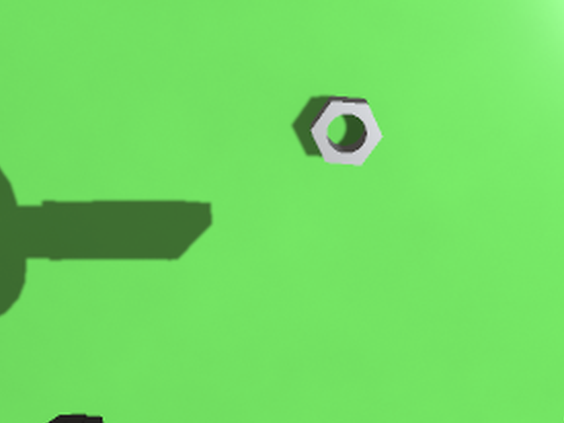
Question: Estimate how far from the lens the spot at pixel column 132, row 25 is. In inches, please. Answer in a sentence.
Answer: The distance between the lens and the spot at pixel column 132, row 25 is 7.6 inches.

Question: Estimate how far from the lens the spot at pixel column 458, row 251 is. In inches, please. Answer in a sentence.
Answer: The distance between the lens and the spot at pixel column 458, row 251 is 8.3 inches.

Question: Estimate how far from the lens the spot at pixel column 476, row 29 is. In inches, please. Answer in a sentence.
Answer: The distance between the lens and the spot at pixel column 476, row 29 is 7.5 inches.

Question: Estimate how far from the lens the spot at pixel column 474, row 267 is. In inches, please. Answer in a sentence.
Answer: The distance between the lens and the spot at pixel column 474, row 267 is 8.3 inches.

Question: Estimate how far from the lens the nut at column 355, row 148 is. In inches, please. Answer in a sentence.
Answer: The distance between the lens and the nut at column 355, row 148 is 7.7 inches.

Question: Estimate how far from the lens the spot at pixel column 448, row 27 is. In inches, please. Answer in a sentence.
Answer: The distance between the lens and the spot at pixel column 448, row 27 is 7.5 inches.

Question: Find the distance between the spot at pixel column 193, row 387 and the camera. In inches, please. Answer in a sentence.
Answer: The estimated depth of the spot at pixel column 193, row 387 from the camera is 8.9 inches.

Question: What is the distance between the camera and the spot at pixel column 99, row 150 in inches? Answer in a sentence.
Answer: From the viewpoint of this photo, the spot at pixel column 99, row 150 is 8.0 inches away.

